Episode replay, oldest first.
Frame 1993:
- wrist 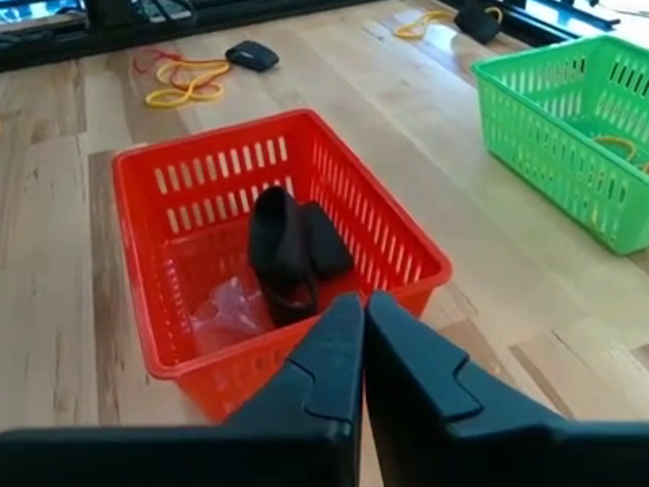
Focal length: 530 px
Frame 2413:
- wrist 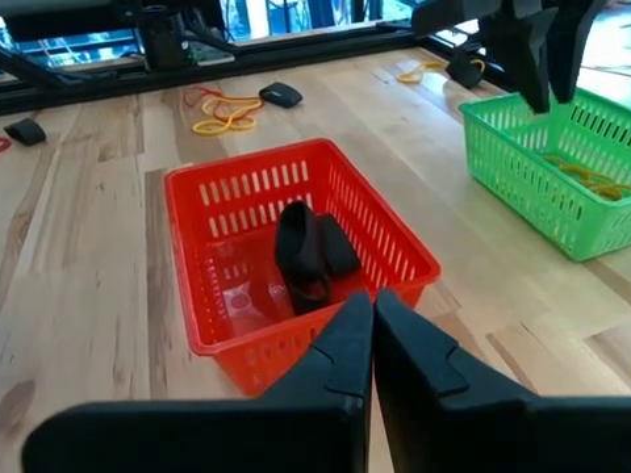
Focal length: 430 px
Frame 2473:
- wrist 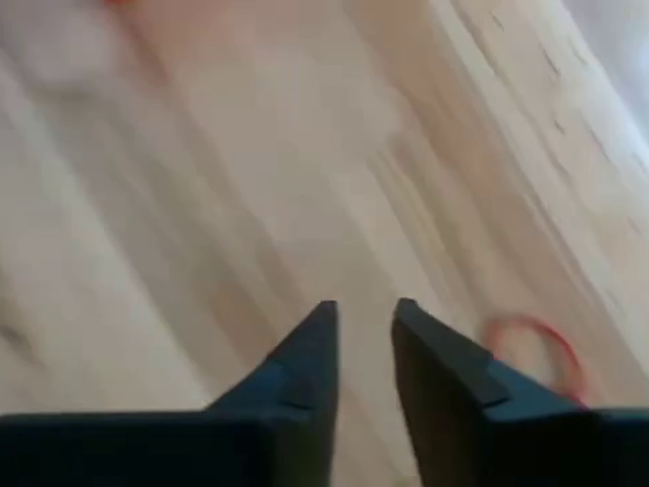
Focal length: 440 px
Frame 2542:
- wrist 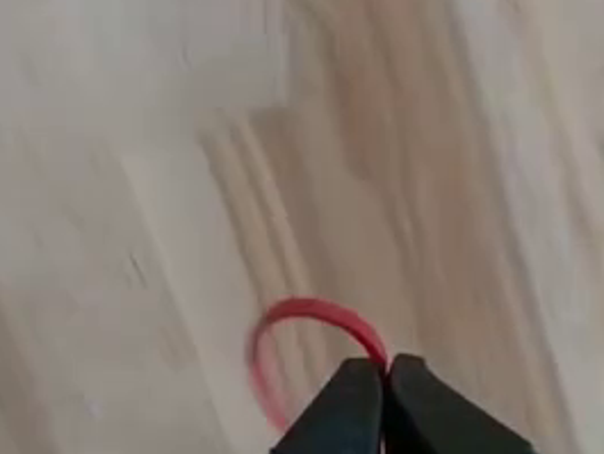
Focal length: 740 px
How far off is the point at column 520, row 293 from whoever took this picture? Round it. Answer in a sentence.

It's roughly 7 in from the lens.

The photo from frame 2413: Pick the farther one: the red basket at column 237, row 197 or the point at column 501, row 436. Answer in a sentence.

The red basket at column 237, row 197 is further away.

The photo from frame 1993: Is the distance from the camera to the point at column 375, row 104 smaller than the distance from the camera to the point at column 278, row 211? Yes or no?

No

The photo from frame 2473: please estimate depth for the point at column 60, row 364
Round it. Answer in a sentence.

I'd say 7 in.

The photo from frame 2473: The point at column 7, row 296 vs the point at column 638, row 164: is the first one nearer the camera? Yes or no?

Yes

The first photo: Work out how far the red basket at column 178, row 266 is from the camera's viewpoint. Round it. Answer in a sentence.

I'd estimate 11 in.

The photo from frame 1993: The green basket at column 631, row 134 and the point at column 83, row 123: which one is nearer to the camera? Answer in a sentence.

The green basket at column 631, row 134 is nearer.

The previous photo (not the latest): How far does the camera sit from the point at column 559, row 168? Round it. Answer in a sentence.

That's 8 in.

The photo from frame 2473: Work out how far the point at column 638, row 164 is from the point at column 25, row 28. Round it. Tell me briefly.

roughly 11 in

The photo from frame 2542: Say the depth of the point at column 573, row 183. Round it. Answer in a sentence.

The camera is 7 in from the point at column 573, row 183.

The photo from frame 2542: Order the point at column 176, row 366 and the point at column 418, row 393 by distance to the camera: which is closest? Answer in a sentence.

That's the point at column 418, row 393.

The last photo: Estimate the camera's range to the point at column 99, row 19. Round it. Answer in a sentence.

The point at column 99, row 19 sits about 6 in away.

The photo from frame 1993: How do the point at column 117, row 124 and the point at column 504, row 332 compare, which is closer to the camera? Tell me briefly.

The point at column 504, row 332, I think.

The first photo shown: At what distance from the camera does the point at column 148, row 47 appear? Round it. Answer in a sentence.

I'd estimate 22 in.

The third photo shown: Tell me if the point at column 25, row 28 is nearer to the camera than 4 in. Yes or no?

No

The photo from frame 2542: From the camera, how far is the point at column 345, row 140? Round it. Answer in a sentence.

I'd estimate 6 in.

